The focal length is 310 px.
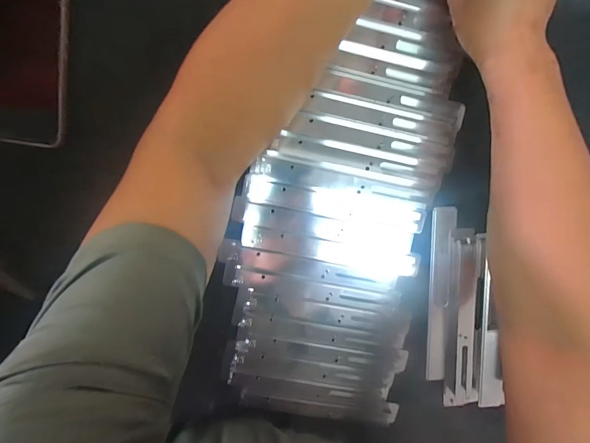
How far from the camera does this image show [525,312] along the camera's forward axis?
0.246 meters

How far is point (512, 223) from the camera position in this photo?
26.0 cm

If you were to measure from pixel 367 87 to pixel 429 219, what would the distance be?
0.161m

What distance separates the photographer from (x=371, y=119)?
332 millimetres

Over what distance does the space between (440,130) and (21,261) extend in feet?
1.568

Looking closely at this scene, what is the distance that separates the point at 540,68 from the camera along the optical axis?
24.6 centimetres

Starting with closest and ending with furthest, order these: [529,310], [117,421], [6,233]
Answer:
1. [117,421]
2. [529,310]
3. [6,233]

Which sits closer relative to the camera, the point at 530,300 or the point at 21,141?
the point at 530,300

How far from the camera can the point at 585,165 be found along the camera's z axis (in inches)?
9.59

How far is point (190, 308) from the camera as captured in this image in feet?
0.655

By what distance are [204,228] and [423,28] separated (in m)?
0.295

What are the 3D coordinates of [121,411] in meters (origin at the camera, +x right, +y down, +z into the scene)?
(-0.079, 0.086, 0.143)

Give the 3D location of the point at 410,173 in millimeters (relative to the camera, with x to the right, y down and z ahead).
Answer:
(127, -53, 343)

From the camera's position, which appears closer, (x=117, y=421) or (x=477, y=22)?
(x=117, y=421)

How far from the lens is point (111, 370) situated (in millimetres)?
155

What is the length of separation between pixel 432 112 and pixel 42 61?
467mm

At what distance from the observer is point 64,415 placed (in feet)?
0.433

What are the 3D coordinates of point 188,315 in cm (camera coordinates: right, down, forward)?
(-6.7, 5.9, 19.7)

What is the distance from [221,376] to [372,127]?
0.337m

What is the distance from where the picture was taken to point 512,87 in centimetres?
25.4

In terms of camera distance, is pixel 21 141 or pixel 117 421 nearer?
pixel 117 421

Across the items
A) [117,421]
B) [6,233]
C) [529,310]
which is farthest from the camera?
[6,233]

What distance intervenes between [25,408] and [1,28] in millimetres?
405
